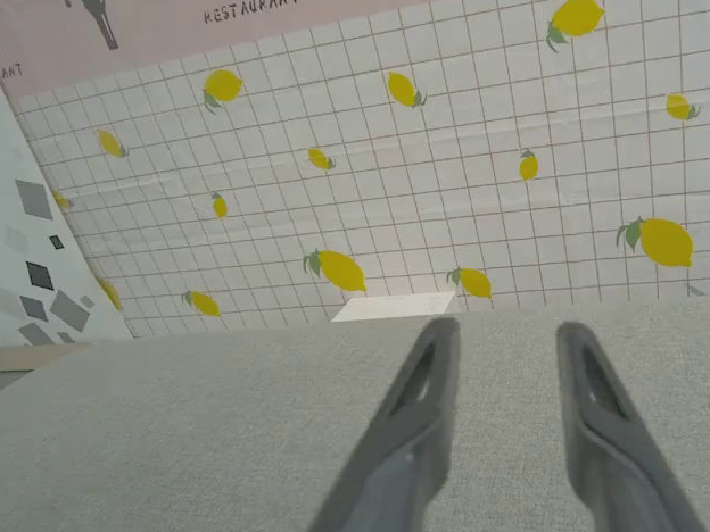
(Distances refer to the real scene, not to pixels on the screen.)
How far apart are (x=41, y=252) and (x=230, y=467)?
122.6 centimetres

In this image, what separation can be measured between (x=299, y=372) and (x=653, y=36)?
659 millimetres

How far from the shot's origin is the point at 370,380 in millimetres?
399

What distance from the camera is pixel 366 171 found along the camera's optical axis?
39.08 inches

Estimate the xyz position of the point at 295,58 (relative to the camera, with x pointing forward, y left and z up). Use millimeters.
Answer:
(959, 92, 335)

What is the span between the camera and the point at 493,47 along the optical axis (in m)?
0.816

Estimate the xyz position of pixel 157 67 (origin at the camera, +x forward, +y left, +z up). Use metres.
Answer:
(1.072, 0.332, 0.343)

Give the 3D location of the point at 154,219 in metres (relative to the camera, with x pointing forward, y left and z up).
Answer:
(1.237, 0.390, 0.090)

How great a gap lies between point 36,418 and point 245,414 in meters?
0.221

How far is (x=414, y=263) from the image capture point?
3.383 feet

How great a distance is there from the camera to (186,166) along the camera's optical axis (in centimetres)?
114.3

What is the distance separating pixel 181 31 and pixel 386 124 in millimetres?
377

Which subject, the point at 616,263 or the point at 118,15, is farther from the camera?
the point at 118,15

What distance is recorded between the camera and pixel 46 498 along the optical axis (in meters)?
0.392

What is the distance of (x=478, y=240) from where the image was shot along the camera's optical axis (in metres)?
0.959

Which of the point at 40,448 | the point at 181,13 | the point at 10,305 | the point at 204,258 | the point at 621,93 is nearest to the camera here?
the point at 40,448

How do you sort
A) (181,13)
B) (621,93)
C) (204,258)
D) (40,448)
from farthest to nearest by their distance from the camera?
1. (204,258)
2. (181,13)
3. (621,93)
4. (40,448)

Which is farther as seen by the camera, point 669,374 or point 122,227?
point 122,227

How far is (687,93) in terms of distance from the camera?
720 millimetres

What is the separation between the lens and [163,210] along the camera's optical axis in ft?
3.988

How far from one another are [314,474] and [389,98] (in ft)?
2.349

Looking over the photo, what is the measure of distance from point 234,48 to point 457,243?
1.605 ft

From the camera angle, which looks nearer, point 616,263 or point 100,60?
point 616,263
